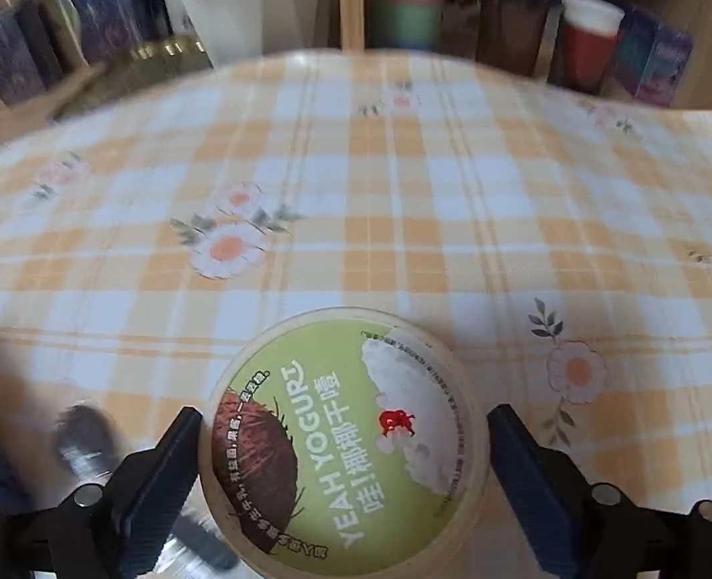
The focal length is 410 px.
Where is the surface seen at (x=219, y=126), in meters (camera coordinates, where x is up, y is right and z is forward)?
(0.121, -0.100, 0.274)

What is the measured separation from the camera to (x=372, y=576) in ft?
0.276

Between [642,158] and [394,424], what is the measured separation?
315 mm

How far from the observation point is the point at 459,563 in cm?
11.7

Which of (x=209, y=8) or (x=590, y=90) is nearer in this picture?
(x=209, y=8)

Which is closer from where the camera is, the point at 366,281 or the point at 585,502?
the point at 585,502

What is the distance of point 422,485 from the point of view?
9.5cm

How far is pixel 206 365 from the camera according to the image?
164mm

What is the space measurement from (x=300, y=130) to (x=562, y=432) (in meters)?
0.239

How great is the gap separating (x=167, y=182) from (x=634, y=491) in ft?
0.993

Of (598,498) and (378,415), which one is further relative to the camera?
(378,415)

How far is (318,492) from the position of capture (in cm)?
9.5

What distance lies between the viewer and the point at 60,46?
1.418ft

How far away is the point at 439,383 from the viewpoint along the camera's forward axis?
0.109 metres

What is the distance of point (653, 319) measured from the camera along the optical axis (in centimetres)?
17.4

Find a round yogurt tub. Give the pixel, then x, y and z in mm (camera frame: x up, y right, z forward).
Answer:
[344, 458], at (-43, -3, 99)

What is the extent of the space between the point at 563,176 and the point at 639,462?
0.180 meters

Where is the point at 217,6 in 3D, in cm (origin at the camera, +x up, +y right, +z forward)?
(24.9, -11.9, 28.2)
